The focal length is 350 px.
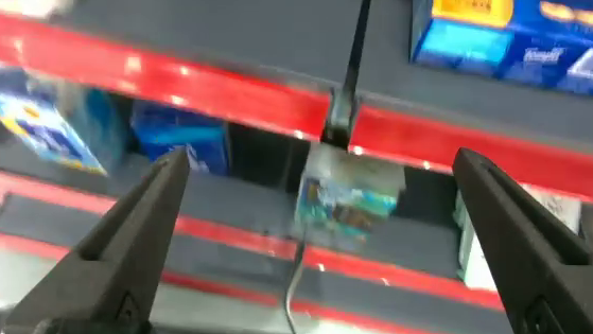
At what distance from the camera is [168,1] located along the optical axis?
298 mm

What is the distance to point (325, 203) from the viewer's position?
0.54m

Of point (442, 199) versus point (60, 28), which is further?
point (442, 199)

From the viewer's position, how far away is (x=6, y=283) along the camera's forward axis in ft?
3.34

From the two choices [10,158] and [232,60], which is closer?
[232,60]

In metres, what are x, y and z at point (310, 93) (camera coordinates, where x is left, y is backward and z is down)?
(-0.011, -0.265, -0.056)

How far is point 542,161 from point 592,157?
1.46 inches

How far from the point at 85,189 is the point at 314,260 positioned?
45.9cm

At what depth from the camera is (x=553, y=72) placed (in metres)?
0.27

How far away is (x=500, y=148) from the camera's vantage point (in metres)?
0.27

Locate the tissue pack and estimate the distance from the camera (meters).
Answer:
[528,29], 0.245 meters

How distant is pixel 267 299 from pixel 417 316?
0.42 m

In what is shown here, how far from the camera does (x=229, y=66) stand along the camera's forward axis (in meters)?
0.27

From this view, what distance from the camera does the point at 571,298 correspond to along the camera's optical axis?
0.07 metres

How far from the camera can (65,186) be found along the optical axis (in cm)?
65.6

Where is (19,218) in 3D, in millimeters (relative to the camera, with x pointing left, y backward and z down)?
(827, -1020, 155)

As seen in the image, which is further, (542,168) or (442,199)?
(442,199)
